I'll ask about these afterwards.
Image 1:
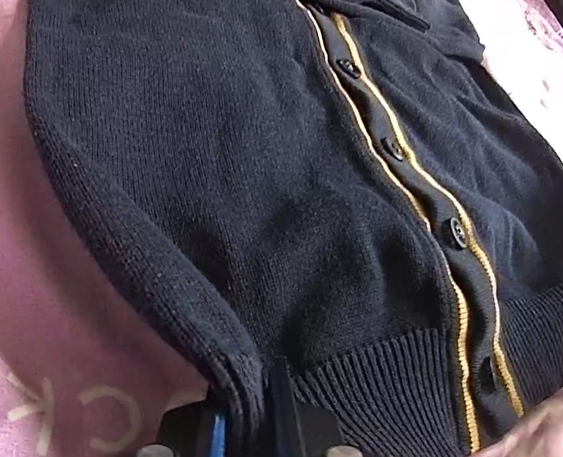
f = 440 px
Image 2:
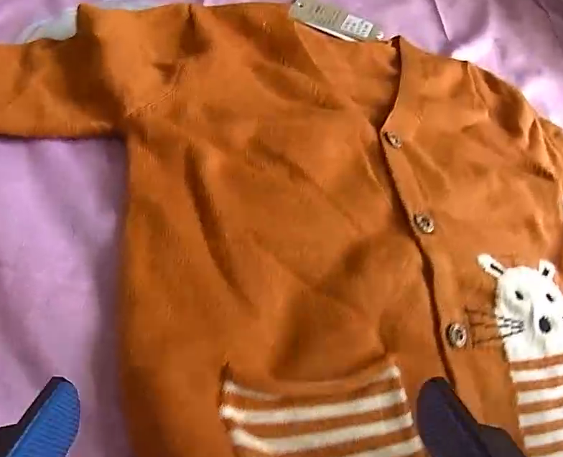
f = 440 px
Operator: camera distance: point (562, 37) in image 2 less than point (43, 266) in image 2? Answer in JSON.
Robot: {"value": false}
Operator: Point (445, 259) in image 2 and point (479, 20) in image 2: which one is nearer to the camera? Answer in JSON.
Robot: {"value": "point (445, 259) in image 2"}
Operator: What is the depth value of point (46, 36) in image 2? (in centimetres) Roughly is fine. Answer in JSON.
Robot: {"value_cm": 27}
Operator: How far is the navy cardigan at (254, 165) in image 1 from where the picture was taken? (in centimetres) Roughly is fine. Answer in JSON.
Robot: {"value_cm": 18}
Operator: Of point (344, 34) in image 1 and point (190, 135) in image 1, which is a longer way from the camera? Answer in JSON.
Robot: {"value": "point (344, 34) in image 1"}
